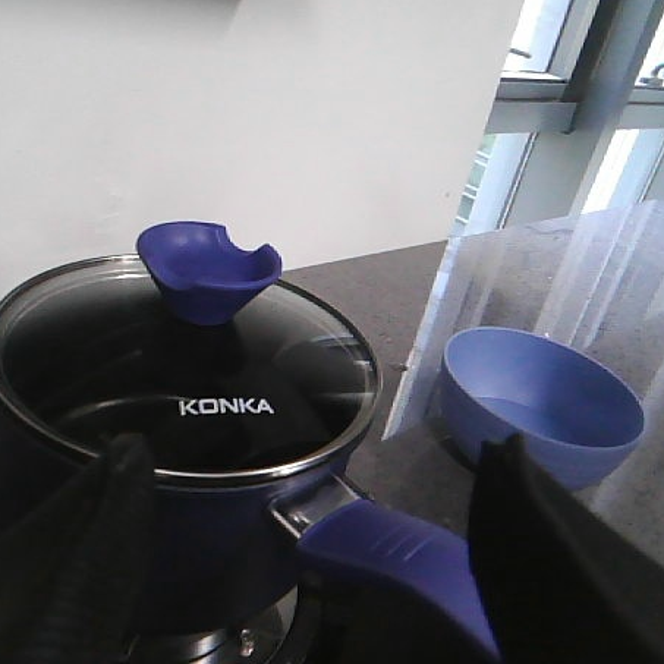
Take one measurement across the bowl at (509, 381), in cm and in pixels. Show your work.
True size: about 13.7 cm
Edges: (440, 380), (639, 436)
Size in pixels = sqrt((639 - 440)^2 + (436 - 380)^2) = 207 px
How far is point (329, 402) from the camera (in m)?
0.295
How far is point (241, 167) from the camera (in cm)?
63.3
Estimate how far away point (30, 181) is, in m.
0.507
